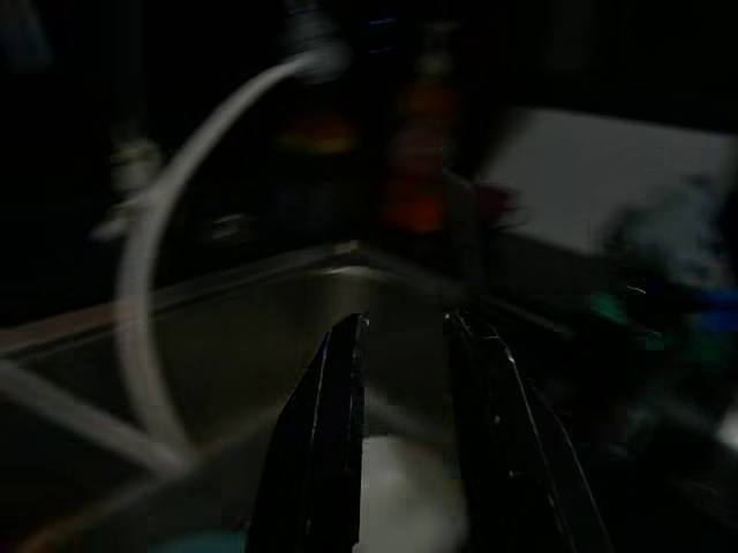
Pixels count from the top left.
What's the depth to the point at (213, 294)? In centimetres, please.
48.7
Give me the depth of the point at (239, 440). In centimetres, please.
53.0
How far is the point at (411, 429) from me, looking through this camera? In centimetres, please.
58.1
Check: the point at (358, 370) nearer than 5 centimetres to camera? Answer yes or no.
no
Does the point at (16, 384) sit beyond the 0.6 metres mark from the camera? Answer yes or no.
no
